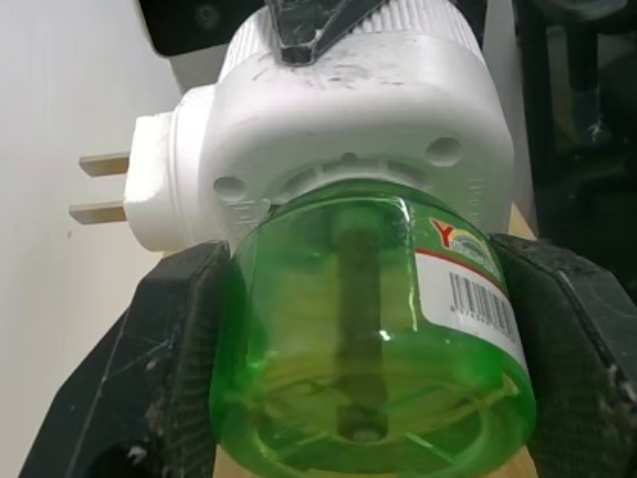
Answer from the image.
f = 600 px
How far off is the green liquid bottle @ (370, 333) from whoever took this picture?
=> 69 millimeters.
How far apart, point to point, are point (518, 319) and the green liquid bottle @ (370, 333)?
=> 26 millimeters.
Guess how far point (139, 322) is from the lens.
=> 71 millimeters.
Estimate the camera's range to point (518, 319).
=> 83 millimeters.
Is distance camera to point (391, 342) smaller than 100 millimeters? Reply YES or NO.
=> YES.
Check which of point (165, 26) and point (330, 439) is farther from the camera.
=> Point (165, 26).
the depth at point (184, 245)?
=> 114 millimeters.
